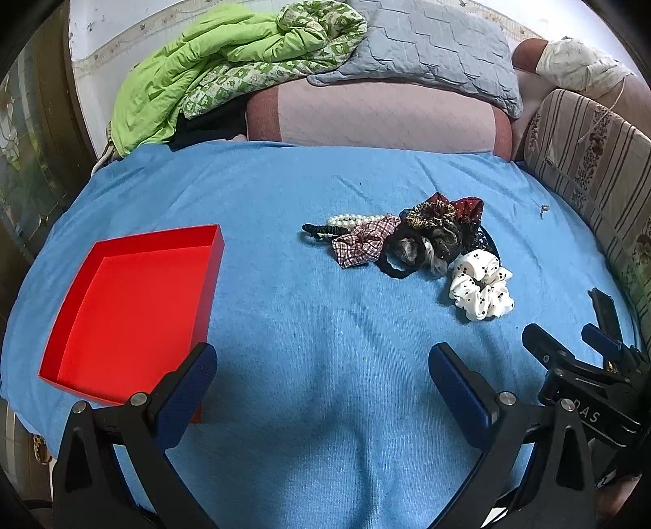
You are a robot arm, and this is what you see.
point (271, 454) vs point (305, 396) farther ... point (305, 396)
point (485, 294) depth value (cm) ... 23
point (264, 341) z-depth (cm) ... 23
point (232, 77) distance from viewpoint (cm) ... 47
point (372, 196) camera distance (cm) ... 40
range to point (252, 85) (cm) ... 49
